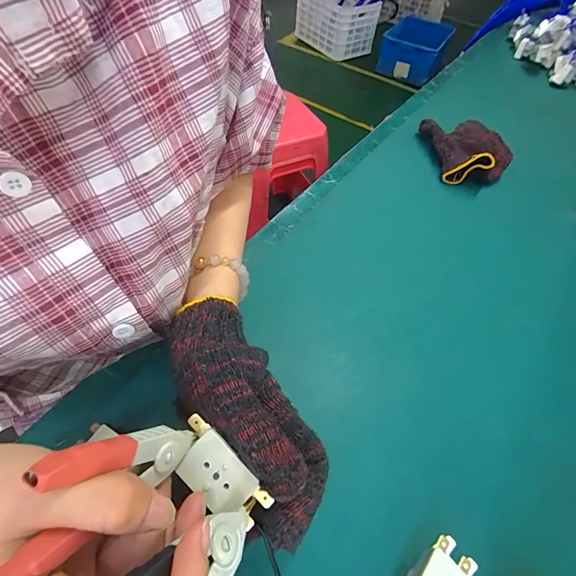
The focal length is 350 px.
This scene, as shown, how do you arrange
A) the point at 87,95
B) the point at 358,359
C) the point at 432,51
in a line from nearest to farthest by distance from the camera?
the point at 87,95, the point at 358,359, the point at 432,51

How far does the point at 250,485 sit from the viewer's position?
0.175 meters

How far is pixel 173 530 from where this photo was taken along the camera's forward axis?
0.521 feet

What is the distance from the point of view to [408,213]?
84.5cm

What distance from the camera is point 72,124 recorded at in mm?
169

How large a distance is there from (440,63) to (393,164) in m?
1.658

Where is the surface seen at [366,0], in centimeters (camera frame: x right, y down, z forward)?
(48.0, -174.8, 212.4)

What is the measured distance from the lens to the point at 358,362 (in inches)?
31.83

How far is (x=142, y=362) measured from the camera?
32.7 centimetres

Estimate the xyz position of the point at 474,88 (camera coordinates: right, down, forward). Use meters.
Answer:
(0.482, -0.516, 0.906)

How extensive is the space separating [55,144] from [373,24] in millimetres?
2647

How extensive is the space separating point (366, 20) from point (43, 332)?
2.658 m

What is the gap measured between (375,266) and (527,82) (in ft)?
1.781

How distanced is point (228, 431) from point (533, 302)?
59.8 centimetres

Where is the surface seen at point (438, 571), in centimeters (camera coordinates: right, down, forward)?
(8.7, 16.3, 20.2)

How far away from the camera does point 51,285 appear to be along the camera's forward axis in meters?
0.178

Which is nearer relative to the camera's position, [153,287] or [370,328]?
[153,287]

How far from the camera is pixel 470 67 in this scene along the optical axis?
909 mm

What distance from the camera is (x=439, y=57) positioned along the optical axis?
6.681ft

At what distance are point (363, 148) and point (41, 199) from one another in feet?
1.579

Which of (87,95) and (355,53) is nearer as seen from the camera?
(87,95)

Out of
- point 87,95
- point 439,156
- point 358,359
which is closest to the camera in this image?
point 87,95

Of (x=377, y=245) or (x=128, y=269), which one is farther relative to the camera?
(x=377, y=245)
